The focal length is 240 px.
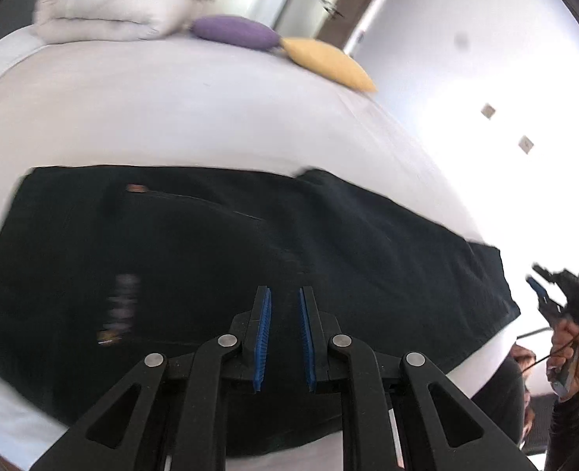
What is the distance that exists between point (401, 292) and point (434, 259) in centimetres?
7.9

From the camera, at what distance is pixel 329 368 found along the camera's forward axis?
6.8 centimetres

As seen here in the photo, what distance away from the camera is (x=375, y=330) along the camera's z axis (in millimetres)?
161

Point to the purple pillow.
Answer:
(234, 30)

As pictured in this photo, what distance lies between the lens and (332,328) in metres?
0.087

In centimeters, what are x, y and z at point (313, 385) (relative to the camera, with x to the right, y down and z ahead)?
(0.8, 4.6, 6.5)

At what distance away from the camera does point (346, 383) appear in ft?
0.201

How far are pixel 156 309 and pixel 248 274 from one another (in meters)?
0.058

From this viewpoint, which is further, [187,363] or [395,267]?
[395,267]

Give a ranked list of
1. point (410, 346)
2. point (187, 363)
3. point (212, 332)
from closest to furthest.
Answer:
1. point (187, 363)
2. point (212, 332)
3. point (410, 346)

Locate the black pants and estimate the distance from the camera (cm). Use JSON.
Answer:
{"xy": [220, 254], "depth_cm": 14.0}

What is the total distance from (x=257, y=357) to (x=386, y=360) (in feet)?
0.146

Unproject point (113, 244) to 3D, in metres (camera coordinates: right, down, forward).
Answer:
(-0.105, 0.005, 0.116)

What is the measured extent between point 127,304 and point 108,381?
45 mm

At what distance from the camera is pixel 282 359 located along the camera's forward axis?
122mm

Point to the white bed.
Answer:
(174, 109)

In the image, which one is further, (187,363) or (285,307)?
(285,307)

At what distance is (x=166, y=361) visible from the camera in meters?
0.064

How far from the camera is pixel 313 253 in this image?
178 millimetres

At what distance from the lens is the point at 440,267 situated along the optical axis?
23.1 cm
